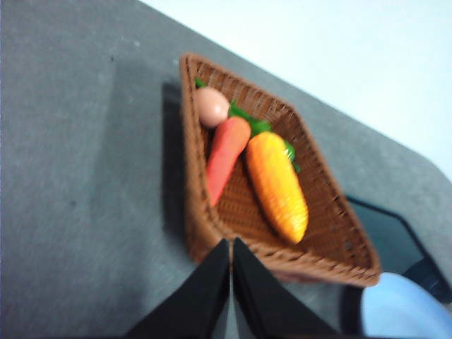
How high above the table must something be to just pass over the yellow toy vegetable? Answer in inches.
2.4 inches
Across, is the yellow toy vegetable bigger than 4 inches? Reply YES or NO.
NO
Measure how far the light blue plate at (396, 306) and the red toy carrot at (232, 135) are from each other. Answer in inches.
10.9 inches
